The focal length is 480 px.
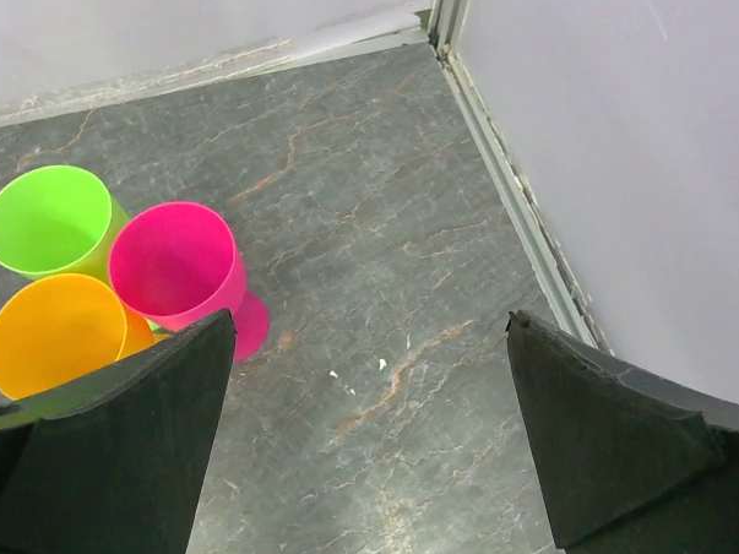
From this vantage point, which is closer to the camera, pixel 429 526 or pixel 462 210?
pixel 429 526

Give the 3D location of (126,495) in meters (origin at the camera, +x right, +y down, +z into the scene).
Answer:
(-0.043, 0.039, 0.086)

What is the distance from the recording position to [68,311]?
0.337 metres

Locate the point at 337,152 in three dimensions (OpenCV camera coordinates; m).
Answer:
(-0.036, -0.142, 0.547)

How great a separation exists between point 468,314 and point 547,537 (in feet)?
0.685

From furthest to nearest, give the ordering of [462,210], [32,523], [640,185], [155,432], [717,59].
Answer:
[462,210] → [640,185] → [717,59] → [155,432] → [32,523]

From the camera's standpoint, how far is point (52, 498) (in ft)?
0.218

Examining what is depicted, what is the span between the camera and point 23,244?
34.7cm

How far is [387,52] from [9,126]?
1.489ft

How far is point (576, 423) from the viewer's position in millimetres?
100

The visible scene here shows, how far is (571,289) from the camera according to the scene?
51.0 cm

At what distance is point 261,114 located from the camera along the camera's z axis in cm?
56.3

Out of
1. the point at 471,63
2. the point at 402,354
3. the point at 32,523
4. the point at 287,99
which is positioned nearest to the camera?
the point at 32,523

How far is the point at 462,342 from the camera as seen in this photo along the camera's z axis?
1.551 feet

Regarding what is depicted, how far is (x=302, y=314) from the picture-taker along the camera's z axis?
477mm

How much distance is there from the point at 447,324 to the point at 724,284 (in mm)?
230

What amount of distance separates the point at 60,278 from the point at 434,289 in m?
0.323

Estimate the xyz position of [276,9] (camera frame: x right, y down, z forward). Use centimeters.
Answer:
(-10.6, -30.5, 54.0)

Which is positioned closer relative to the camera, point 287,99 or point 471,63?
point 287,99

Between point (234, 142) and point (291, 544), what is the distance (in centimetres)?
41.5

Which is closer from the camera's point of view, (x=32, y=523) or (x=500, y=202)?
(x=32, y=523)

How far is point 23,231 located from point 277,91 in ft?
1.079

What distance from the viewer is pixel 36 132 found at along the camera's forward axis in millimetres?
541
